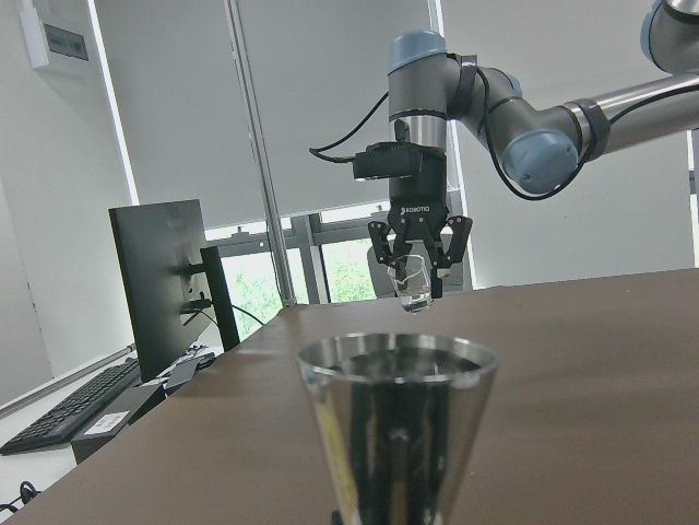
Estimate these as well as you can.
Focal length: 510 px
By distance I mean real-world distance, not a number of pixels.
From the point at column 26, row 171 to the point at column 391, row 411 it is 248.9 centimeters.
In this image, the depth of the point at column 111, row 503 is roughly 59.7 centimeters.
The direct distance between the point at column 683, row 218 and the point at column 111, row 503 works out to 236.0 centimeters.
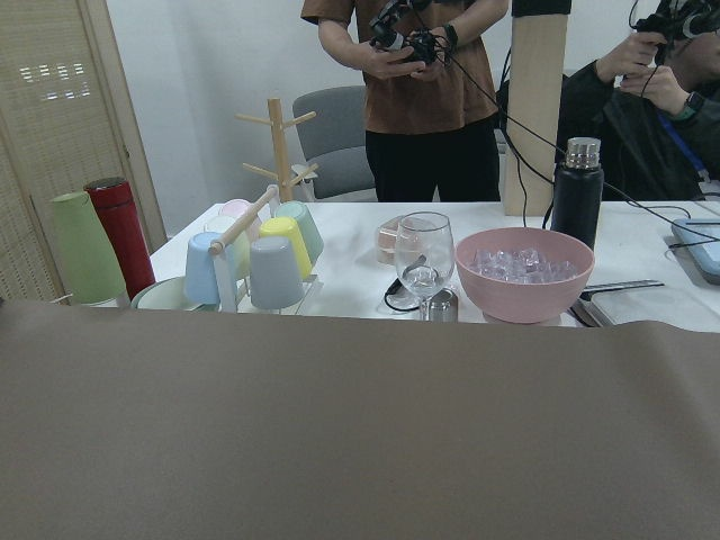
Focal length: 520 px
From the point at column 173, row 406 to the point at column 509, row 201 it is 86.5 centimeters.
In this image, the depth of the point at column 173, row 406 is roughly 50.8 centimeters.
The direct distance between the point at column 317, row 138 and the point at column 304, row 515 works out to 201.7 centimeters.
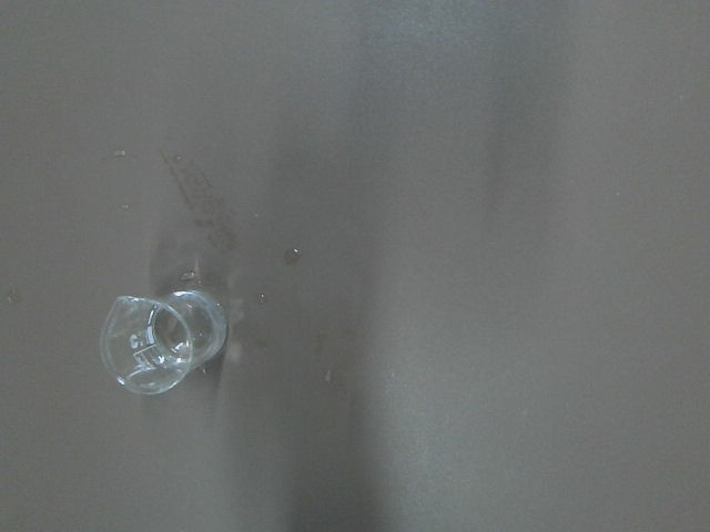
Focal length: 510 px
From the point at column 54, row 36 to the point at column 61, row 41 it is 0.6 centimeters.
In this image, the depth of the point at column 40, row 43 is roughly 32.0 centimeters.
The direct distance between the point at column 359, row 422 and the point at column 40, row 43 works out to 31.0 centimeters.
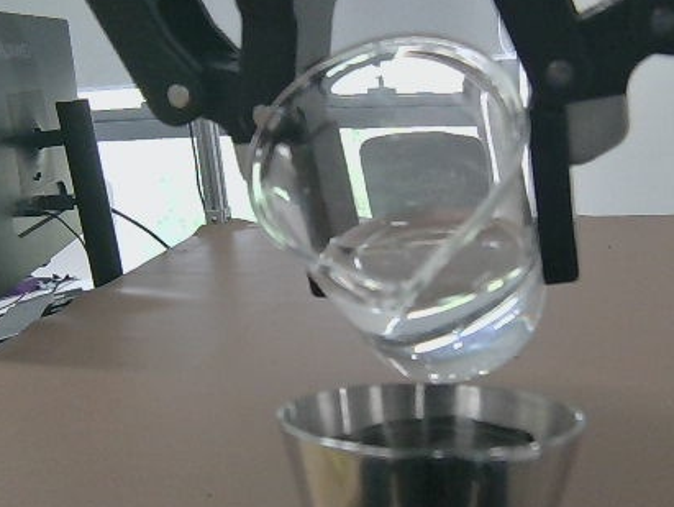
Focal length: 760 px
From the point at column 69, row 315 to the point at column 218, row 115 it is 77.2 centimeters.
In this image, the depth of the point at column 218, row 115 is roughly 16.9 centimeters.
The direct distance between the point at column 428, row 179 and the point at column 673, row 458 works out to 40.8 centimeters.
